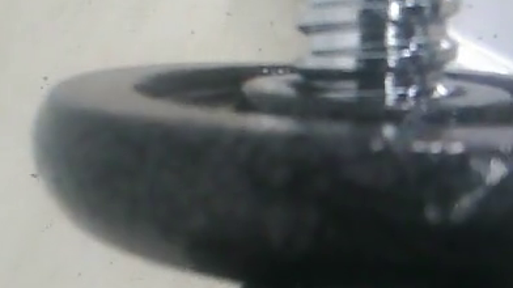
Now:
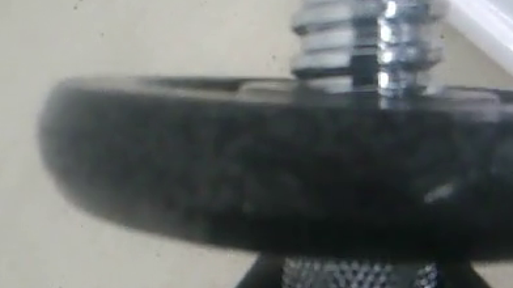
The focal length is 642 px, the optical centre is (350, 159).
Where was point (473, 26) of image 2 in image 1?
hidden
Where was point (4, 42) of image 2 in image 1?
out of view
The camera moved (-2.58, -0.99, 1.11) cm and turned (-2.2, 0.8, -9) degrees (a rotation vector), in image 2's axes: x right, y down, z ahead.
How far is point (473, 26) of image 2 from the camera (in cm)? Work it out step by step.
Match in image 1: hidden, so can't triangulate
Depth by eye ≈ 24.5 cm
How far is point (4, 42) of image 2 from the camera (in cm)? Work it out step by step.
Match in image 1: out of view, so can't triangulate
Depth by eye ≈ 34.2 cm
